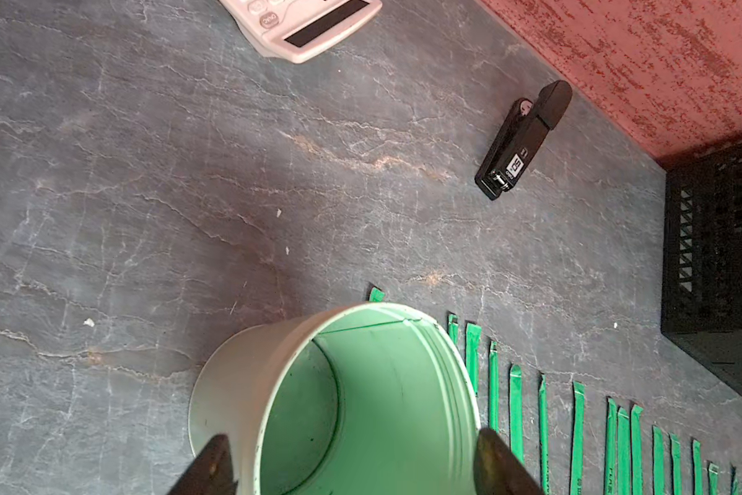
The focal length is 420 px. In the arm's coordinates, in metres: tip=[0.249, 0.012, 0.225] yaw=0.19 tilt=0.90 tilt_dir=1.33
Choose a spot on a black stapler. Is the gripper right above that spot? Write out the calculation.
Black stapler: pixel (532, 118)
Going straight down, the gripper lands at: (267, 420)
Gap right in the picture ≈ 0.304 m
Gap up in the picture ≈ 0.253 m
Picture right, in the arm's axes = (cos(yaw), sin(yaw)) = (cos(0.19), sin(0.19)) = (0.982, 0.189)
Picture up, in the arm's axes = (-sin(yaw), cos(yaw)) = (-0.189, 0.982)
Move = gap right · picture right + gap up · picture up = 0.304 · (0.982, 0.189) + 0.253 · (-0.189, 0.982) = (0.251, 0.306) m
Goal = tip + move = (0.249, 0.012) + (0.251, 0.306) = (0.500, 0.318) m
Length of the move = √(0.251² + 0.306²) = 0.396 m
Lined up (within 0.02 m)? 0.396 ≥ 0.02, so no
